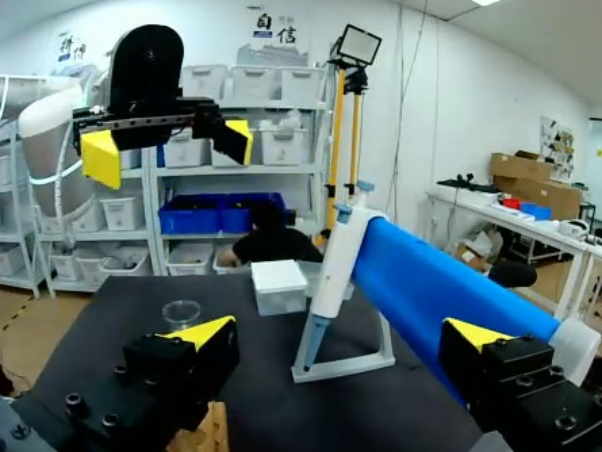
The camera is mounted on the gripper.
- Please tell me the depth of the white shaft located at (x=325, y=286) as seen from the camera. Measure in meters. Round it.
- 0.28 m.
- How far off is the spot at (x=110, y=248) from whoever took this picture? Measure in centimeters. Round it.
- 193 cm.
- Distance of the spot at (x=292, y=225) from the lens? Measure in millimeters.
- 1973 mm.
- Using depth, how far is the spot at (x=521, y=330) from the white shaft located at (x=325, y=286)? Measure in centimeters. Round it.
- 20 cm.
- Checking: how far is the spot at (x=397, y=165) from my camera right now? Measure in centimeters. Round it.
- 248 cm.
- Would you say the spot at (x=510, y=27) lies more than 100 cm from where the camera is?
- Yes.
